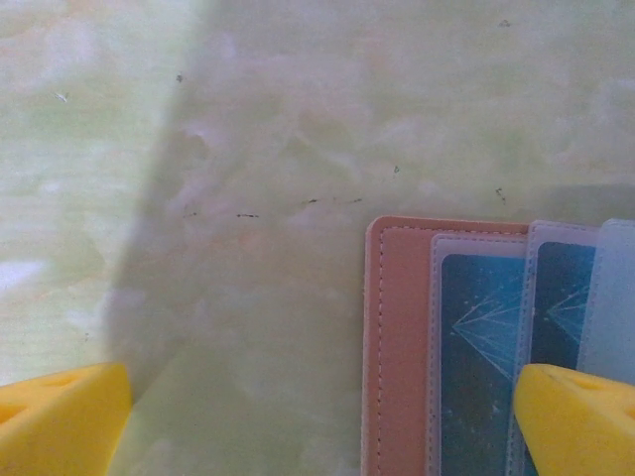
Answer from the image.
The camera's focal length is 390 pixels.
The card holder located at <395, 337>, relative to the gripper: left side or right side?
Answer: right
